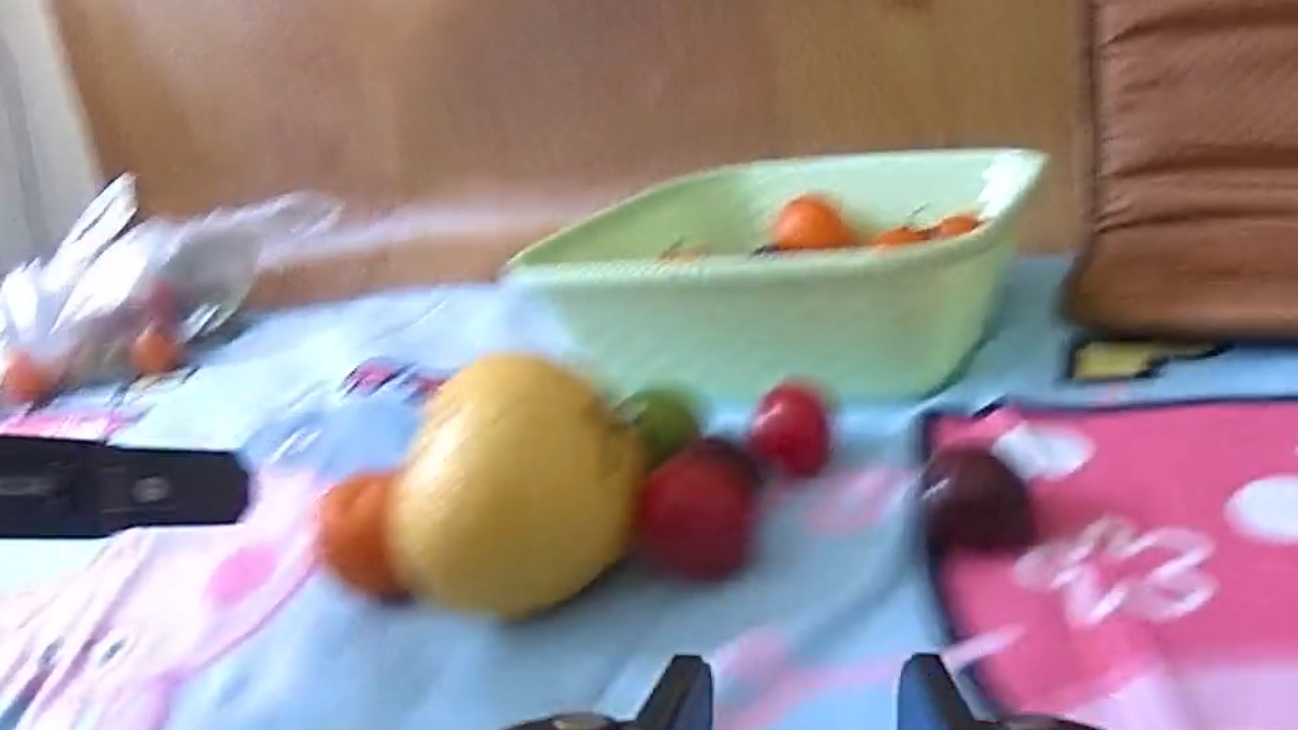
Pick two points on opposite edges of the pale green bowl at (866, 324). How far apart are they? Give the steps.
Actual size: about 15.9 cm
Edges: (528, 293), (1006, 271)
Size in pixels = sqrt((1006 - 528)^2 + (293 - 271)^2) = 479 px
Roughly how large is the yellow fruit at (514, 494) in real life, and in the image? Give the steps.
Actual size: about 6.1 cm
Edges: (487, 613), (545, 360)
Size in pixels = sqrt((545 - 487)^2 + (613 - 360)^2) = 260 px
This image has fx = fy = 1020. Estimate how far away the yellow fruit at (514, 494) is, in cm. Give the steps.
Depth = focal length * actual size / size in pixels = 1020 * 6.1 / 260 = 23.9 cm
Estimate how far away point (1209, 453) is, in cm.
26.1
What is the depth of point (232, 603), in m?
0.28
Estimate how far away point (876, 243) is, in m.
0.44
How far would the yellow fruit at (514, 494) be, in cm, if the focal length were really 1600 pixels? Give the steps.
Depth = focal length * actual size / size in pixels = 1600 * 6.1 / 260 = 37.5 cm
